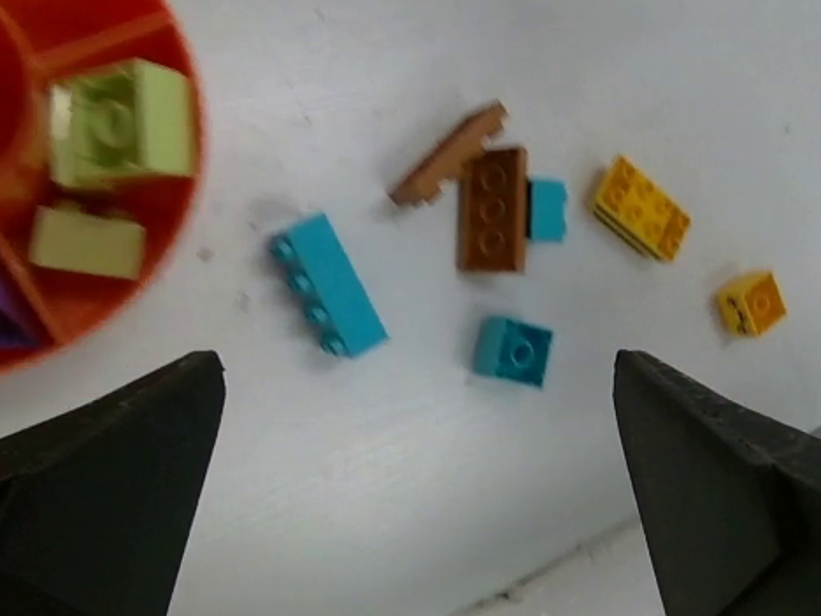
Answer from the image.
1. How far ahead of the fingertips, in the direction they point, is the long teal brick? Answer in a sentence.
Measured along the approach axis, the fingertips are short of the long teal brick by 105 millimeters.
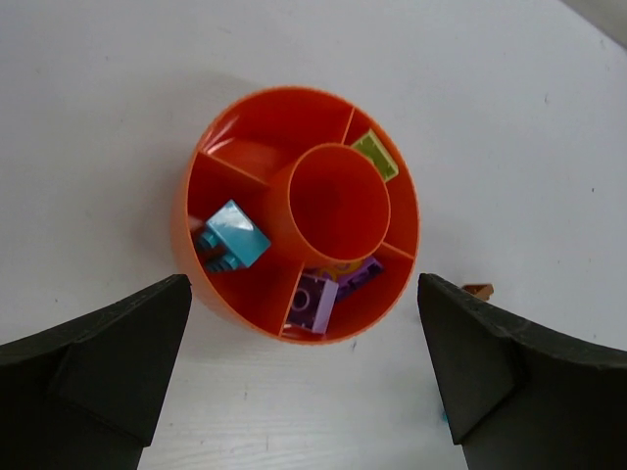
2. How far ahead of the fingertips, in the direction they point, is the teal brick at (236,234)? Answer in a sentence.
Measured along the approach axis, the fingertips are short of the teal brick at (236,234) by 44 millimeters.
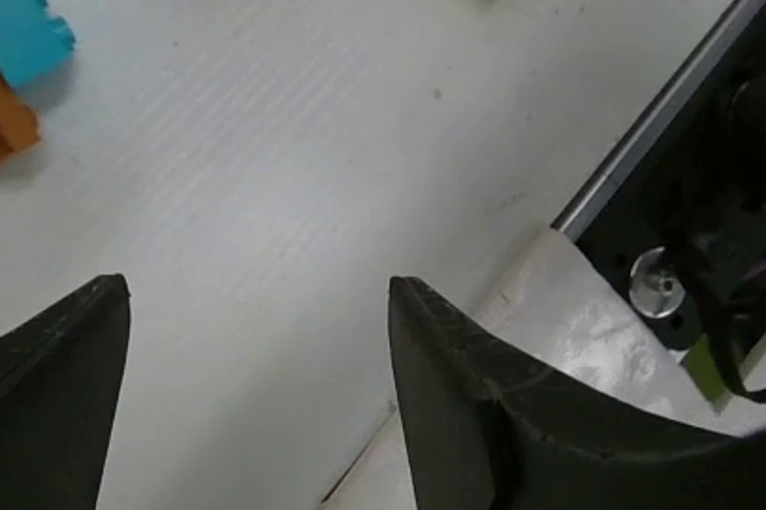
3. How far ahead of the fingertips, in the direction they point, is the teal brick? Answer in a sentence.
Measured along the approach axis, the fingertips are short of the teal brick by 90 millimeters.
